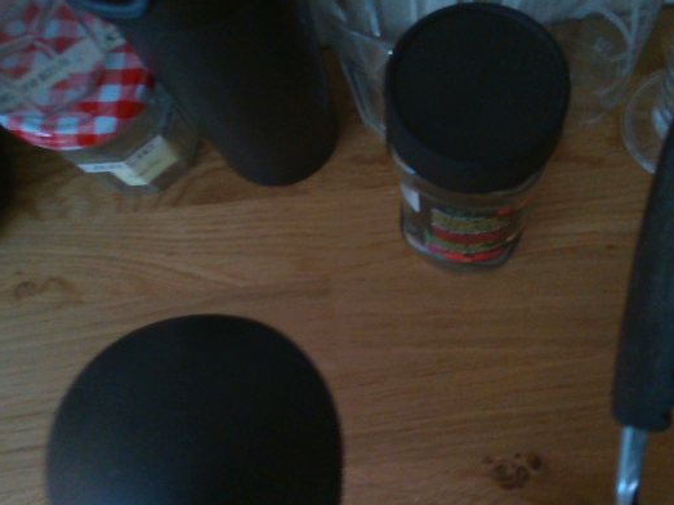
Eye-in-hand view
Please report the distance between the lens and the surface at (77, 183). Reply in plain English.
From the lens, the surface at (77, 183) is about 0.462 metres away.
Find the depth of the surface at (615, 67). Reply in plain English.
The distance from the camera to the surface at (615, 67) comes out to 0.390 metres.
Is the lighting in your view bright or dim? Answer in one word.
Dim
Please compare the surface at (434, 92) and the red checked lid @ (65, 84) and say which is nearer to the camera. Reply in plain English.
In the depth comparison of the surface at (434, 92) and the red checked lid @ (65, 84), the closer one is the surface at (434, 92).
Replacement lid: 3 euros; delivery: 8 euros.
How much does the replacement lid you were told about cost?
3 euros
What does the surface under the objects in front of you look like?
It looks like brown wood with visible grain.
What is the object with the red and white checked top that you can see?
It is a glass jar.
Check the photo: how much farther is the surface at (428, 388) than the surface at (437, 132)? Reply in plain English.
The depth gap between the surface at (437, 132) and the farther surface at (428, 388) is 0.139 metres.
